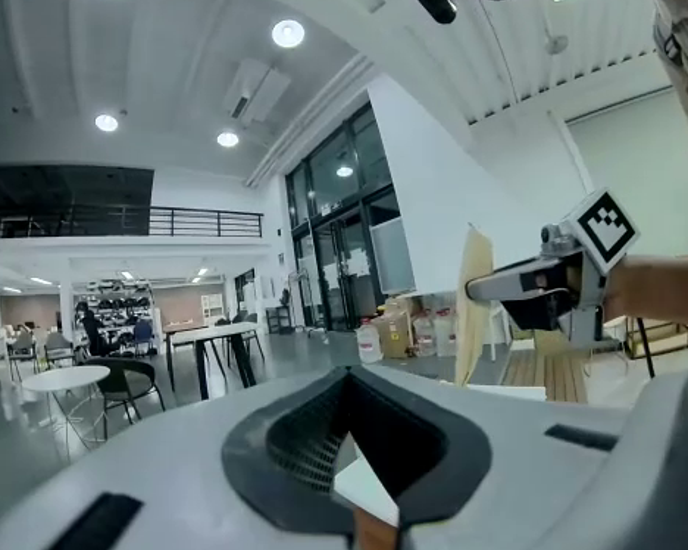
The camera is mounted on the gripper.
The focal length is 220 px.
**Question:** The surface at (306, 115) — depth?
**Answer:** 4.23 metres

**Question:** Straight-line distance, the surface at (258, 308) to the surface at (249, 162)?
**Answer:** 4.72 metres

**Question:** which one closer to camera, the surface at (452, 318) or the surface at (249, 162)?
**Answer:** the surface at (452, 318)

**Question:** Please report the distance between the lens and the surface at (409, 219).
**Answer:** 3.19 metres

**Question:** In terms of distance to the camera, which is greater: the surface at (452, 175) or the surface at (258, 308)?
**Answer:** the surface at (258, 308)

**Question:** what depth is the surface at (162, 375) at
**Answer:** 2.78 metres

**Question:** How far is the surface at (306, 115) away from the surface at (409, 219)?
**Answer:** 3.47 metres

